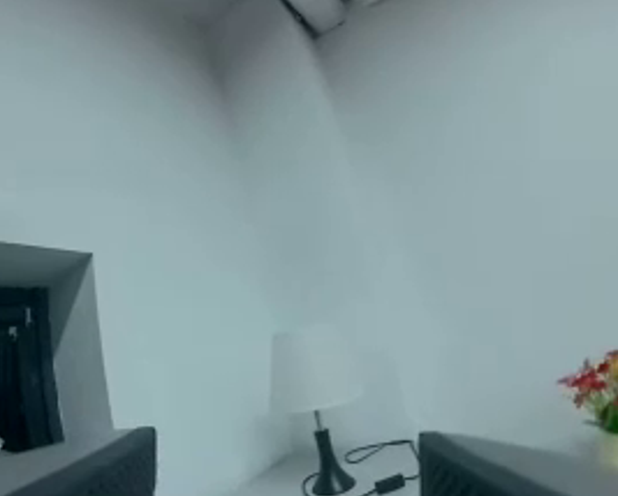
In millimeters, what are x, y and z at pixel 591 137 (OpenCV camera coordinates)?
(823, -325, 859)

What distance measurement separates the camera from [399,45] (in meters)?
1.231

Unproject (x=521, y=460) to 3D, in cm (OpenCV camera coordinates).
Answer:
(4.7, 4.5, 6.2)

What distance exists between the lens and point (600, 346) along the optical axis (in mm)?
769

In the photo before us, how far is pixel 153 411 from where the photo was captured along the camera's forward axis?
2.165 feet

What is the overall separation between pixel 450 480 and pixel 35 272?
87.8 centimetres

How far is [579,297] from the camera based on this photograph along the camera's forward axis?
81.8 cm

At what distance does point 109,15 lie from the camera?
97.7 centimetres

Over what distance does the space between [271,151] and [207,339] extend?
715 millimetres

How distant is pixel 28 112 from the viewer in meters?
0.637

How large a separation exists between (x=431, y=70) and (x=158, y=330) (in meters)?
1.200

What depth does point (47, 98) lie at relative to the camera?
2.273 ft

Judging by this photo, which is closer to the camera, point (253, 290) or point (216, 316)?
point (216, 316)

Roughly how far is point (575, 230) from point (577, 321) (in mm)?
245

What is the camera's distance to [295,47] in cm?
126.6

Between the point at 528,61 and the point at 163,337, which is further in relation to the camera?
the point at 528,61

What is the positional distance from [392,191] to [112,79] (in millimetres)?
942

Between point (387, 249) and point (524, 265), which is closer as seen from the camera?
point (524, 265)

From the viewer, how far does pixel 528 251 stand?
2.967ft

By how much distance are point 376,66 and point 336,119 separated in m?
0.274

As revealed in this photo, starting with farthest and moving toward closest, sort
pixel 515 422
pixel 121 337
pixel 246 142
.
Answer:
pixel 246 142 → pixel 515 422 → pixel 121 337

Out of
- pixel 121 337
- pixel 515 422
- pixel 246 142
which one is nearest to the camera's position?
pixel 121 337

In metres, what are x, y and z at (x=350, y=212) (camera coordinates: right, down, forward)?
(0.128, -0.110, 1.070)
